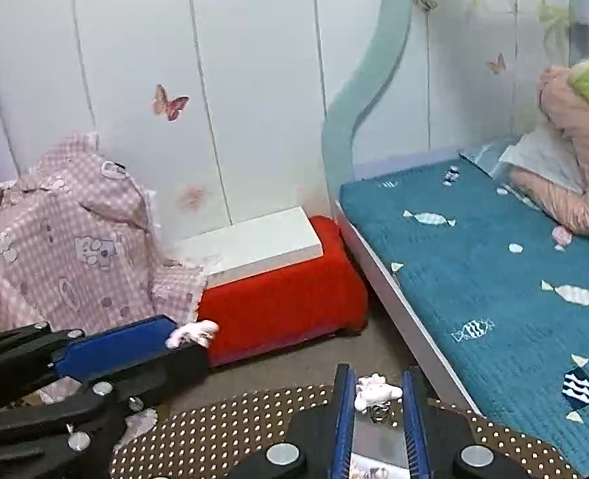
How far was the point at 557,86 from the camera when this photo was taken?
3.252ft

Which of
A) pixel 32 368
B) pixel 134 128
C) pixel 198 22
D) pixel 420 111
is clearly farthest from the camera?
pixel 420 111

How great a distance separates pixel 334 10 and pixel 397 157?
604mm

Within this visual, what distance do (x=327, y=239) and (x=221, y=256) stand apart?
0.36 m

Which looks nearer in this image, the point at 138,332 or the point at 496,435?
the point at 138,332

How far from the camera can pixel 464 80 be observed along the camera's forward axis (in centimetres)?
138.6

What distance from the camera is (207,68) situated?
4.088ft

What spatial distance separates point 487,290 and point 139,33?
1.29 meters

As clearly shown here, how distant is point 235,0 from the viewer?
1.15m

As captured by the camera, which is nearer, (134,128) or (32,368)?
(32,368)

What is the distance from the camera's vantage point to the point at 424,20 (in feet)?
4.13

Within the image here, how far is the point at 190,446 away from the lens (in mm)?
361

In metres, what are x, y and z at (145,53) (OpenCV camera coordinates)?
(-0.512, -0.608, 1.182)

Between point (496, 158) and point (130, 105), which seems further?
point (496, 158)

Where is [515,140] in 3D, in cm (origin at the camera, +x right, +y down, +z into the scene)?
(88.3, -42.9, 145.6)

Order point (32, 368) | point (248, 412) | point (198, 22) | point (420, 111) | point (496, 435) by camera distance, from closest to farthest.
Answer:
point (32, 368), point (496, 435), point (248, 412), point (198, 22), point (420, 111)

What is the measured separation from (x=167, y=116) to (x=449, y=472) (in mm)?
1393

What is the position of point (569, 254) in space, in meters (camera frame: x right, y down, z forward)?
(0.730, 0.027, 0.910)

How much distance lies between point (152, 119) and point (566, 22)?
1708 mm

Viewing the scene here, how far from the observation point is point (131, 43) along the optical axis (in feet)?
3.79

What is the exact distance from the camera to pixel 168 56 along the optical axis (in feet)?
3.94

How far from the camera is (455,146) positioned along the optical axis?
1.51 m

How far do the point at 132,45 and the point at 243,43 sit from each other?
1.228 feet
